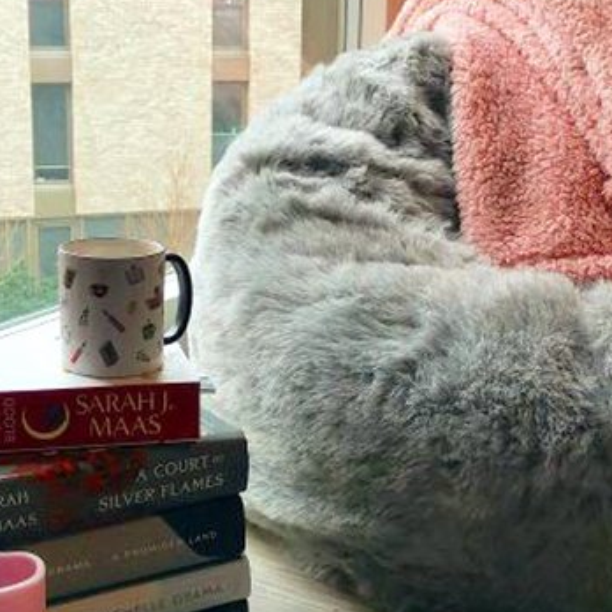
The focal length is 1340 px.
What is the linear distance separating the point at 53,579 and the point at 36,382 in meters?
0.14

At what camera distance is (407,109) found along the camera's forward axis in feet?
4.62

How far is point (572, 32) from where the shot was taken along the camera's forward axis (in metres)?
1.43

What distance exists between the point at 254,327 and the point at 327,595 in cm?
23

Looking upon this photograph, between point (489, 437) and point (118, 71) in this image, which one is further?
point (118, 71)

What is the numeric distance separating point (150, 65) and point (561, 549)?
0.97 meters

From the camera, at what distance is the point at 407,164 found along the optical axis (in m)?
1.35

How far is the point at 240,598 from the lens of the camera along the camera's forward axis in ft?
3.52

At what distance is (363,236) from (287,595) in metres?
0.32

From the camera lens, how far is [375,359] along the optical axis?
3.36 feet

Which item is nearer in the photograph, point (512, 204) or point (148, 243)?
point (148, 243)

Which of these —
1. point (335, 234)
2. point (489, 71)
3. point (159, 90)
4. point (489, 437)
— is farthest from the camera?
point (159, 90)

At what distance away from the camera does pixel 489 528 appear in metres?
0.98

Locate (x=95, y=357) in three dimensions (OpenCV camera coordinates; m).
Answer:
(-0.15, 0.04, 0.99)

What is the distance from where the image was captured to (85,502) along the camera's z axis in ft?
3.18

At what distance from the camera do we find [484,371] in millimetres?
985

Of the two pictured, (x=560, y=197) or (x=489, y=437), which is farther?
(x=560, y=197)

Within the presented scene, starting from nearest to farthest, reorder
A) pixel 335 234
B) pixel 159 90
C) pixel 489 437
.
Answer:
pixel 489 437, pixel 335 234, pixel 159 90

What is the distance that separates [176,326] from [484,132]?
0.45 m

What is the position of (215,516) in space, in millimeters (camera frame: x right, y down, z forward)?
(-69, 162, 1031)

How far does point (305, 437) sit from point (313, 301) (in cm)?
12

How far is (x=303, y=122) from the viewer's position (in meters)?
1.35

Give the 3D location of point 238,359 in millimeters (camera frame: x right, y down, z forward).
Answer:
(-57, 45, 1134)
